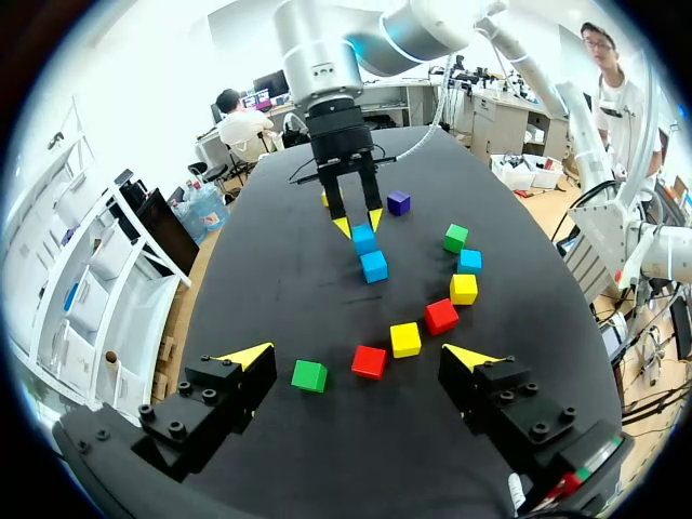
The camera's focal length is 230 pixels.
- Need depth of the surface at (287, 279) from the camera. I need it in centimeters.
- 35.2 cm
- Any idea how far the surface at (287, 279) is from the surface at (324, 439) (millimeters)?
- 243 mm
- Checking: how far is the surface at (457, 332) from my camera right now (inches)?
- 10.1 in
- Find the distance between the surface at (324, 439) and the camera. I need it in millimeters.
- 196 mm
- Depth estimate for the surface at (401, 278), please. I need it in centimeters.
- 32.2 cm
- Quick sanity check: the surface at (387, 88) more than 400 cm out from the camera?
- no
